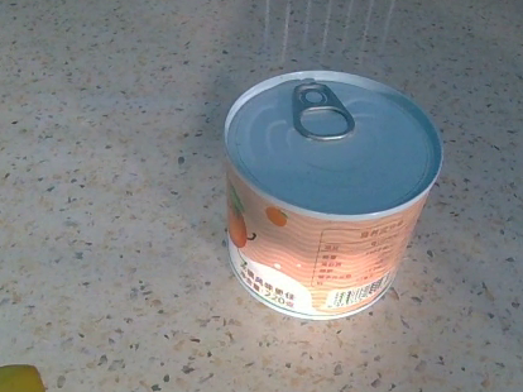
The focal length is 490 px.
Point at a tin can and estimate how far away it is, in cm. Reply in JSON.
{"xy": [331, 191], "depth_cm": 15.5}
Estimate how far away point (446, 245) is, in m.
0.221
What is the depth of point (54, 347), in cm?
17.7
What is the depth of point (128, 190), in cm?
23.2
